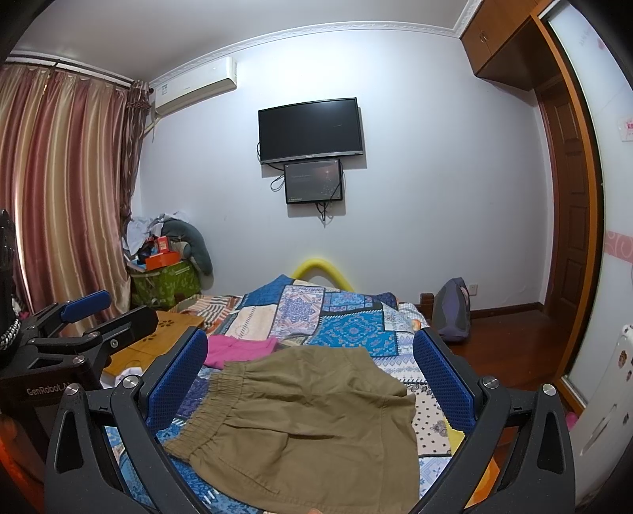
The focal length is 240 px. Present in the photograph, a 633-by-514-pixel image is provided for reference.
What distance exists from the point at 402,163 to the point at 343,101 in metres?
0.607

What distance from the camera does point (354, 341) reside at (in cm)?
67.5

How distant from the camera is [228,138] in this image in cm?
169.8

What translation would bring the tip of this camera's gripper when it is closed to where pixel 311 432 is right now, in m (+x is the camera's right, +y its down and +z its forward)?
(0.003, 0.220, 0.175)

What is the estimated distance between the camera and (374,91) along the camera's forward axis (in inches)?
56.30

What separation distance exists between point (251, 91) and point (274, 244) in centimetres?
128.7

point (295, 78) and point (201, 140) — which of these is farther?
point (201, 140)

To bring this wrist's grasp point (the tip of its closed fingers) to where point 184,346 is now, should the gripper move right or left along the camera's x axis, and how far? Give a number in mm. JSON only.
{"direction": "left", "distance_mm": 54}

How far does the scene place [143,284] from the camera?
157.0 centimetres

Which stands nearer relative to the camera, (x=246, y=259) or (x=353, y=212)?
(x=353, y=212)

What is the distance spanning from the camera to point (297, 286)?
3.442 feet

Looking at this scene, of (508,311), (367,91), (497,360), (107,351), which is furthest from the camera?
(508,311)

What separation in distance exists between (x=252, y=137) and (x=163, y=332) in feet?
4.919

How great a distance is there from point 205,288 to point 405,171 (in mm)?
1872

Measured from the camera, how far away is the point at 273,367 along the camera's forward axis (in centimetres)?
48.1

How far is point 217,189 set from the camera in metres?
1.808

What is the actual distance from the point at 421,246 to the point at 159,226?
2.041m

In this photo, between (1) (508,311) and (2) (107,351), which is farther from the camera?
(1) (508,311)

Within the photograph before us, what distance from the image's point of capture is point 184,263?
176.5 centimetres

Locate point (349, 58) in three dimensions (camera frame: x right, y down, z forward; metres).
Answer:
(0.309, -1.580, 1.383)

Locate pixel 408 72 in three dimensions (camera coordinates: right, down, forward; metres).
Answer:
(0.763, -1.453, 1.333)

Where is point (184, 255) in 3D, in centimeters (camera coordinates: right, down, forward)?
(-98.7, -5.8, 175.2)

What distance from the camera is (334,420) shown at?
35.8cm

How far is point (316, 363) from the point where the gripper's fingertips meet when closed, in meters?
0.436

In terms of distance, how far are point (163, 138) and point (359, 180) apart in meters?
1.849

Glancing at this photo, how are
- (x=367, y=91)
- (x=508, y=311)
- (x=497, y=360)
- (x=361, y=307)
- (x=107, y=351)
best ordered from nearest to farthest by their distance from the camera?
(x=107, y=351)
(x=361, y=307)
(x=497, y=360)
(x=367, y=91)
(x=508, y=311)

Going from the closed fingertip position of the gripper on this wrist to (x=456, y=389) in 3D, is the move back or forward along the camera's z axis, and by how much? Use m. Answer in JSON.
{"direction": "back", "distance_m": 0.059}
